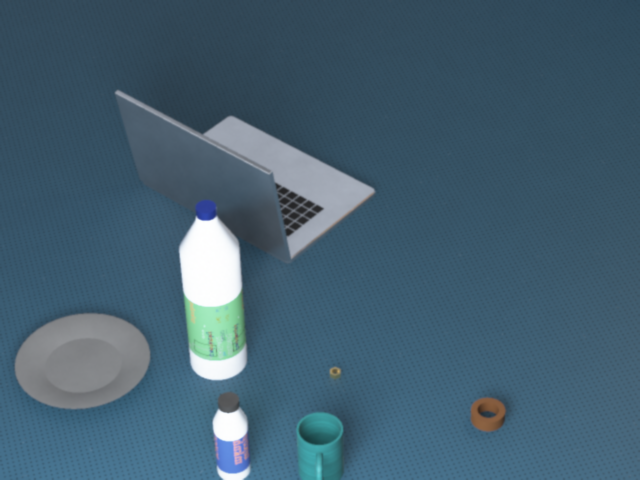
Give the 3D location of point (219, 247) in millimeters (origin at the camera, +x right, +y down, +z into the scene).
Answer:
(-146, 11, 2705)

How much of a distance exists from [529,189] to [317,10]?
66.3 centimetres

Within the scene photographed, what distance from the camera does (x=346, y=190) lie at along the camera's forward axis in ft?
10.420

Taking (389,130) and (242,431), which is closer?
(242,431)

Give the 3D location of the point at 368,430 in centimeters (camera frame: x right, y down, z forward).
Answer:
(7.2, 28.4, 277.3)

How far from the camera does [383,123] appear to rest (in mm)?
3334

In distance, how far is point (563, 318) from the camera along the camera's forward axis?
9.655ft

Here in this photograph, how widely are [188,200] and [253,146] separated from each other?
19.4 cm

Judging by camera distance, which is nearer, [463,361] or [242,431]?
[242,431]

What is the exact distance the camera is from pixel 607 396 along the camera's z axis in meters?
2.813

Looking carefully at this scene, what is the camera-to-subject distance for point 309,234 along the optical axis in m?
3.092

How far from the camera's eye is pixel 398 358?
9.465 ft

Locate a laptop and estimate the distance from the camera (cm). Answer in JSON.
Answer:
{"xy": [241, 180], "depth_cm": 296.8}

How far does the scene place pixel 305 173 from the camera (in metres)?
3.214

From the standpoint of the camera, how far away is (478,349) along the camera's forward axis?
2.895 m

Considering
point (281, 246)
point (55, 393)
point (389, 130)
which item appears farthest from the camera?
point (389, 130)

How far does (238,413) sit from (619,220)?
0.831 meters

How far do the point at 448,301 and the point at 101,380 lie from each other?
56.7 cm
